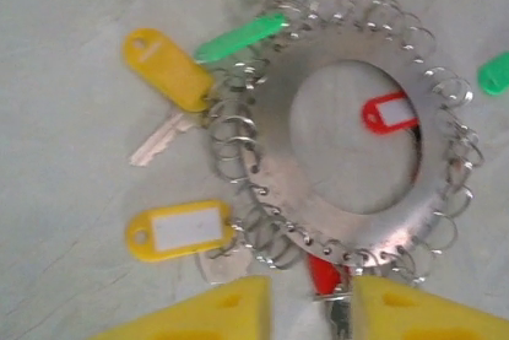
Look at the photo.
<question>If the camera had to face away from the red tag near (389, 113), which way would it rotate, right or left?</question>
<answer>Left.</answer>
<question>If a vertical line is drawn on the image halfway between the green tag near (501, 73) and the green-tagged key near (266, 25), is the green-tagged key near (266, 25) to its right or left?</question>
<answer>Left.</answer>
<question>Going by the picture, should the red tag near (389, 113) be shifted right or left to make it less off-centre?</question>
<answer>Left.</answer>
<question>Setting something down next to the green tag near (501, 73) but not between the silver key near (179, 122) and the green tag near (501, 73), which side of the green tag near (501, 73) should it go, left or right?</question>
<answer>Right.</answer>
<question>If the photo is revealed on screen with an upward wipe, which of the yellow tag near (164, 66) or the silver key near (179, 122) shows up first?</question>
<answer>The silver key.</answer>
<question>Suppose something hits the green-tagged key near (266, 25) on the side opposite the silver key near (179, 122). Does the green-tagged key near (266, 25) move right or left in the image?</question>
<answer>Left.</answer>
